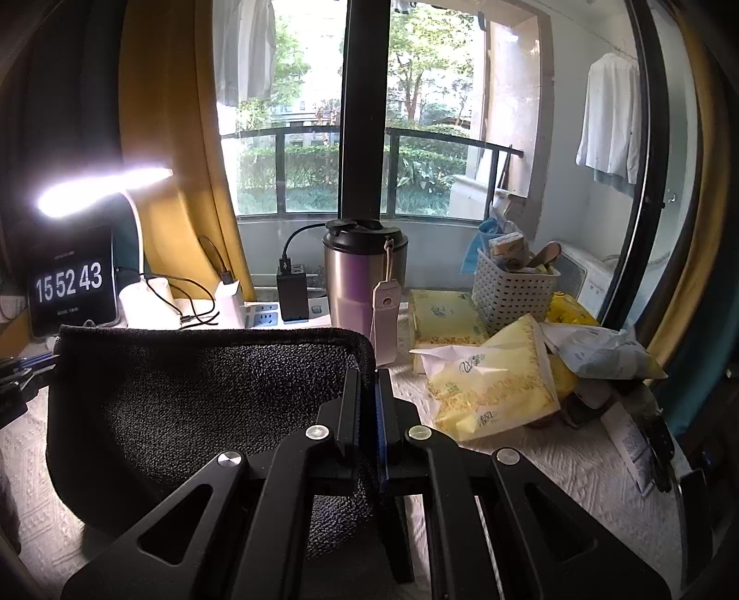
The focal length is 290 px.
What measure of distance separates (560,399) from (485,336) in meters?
0.118

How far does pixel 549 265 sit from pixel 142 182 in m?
0.505

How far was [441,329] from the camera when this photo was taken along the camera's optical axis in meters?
0.320

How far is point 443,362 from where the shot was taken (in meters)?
0.246

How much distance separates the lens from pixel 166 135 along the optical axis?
0.835ft

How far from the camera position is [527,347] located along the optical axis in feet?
0.662

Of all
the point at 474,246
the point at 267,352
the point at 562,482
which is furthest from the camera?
the point at 474,246

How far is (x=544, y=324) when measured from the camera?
12.46 inches

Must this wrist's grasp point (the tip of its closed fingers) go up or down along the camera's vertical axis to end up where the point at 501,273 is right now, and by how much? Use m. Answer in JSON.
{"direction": "up", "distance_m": 0.070}

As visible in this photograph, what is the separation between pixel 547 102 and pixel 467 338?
2120 millimetres

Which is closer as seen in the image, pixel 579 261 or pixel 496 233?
pixel 496 233

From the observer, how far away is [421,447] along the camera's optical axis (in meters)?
0.071

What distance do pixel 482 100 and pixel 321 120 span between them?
1473mm

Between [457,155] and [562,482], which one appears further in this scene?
[457,155]

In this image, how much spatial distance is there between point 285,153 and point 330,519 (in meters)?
1.988

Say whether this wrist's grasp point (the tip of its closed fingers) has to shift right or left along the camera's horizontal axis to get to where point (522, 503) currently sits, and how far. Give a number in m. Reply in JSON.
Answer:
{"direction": "right", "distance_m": 0.035}

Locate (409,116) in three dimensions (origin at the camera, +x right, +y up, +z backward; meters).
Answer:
(0.340, 1.433, -1.847)

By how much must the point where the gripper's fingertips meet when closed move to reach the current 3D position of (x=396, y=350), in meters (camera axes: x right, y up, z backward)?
(0.032, -0.016, -0.175)

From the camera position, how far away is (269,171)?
5.697 ft

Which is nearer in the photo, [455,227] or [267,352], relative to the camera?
[267,352]

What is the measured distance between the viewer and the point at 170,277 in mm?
369

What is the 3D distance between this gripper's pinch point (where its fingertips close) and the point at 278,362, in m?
0.043

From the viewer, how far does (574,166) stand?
1.539 m

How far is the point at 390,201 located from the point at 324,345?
6.287ft

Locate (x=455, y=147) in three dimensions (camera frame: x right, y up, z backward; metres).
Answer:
(0.683, 1.170, -1.854)

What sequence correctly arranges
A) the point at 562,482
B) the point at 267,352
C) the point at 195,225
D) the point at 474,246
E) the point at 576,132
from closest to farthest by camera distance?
the point at 267,352 < the point at 562,482 < the point at 195,225 < the point at 474,246 < the point at 576,132

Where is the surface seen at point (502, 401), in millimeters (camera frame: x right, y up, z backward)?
(108, -79, -197)
